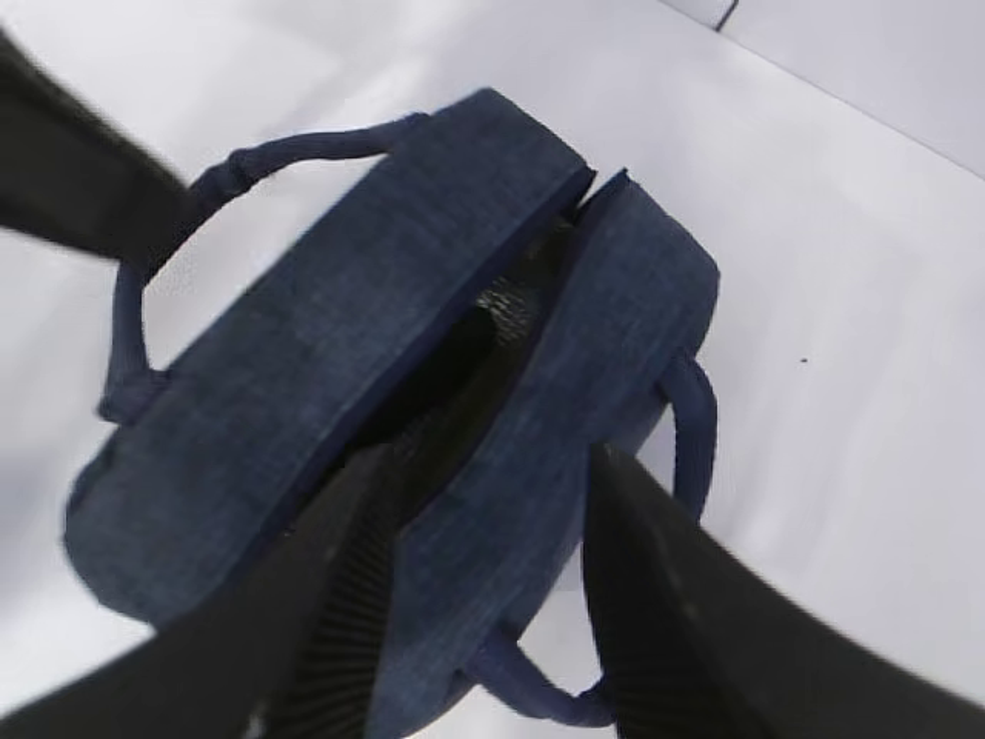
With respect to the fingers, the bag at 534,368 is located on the right.
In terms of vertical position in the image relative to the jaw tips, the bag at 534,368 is further up.
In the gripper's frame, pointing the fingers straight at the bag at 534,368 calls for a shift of 0.02m to the right and 0.04m down.
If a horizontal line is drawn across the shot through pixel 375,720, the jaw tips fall above it.
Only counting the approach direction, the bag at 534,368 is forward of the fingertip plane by 0.12m.
